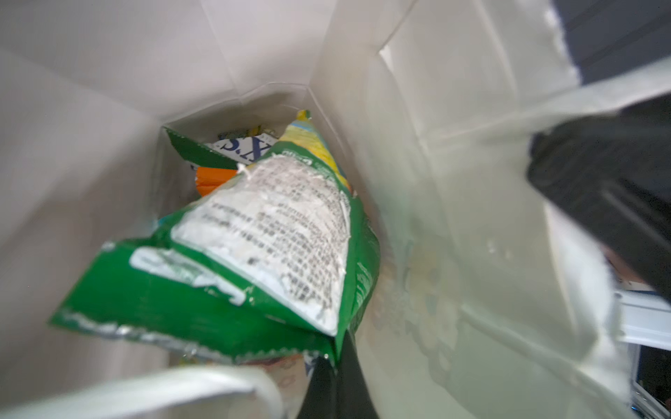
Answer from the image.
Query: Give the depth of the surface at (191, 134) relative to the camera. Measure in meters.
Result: 0.180 m
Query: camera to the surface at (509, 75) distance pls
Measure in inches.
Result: 2.4 in
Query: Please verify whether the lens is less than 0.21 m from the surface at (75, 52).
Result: yep
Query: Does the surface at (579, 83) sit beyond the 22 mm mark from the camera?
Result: yep
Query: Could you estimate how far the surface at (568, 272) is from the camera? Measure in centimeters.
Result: 6.7 cm
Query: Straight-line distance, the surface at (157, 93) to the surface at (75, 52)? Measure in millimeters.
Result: 38 mm
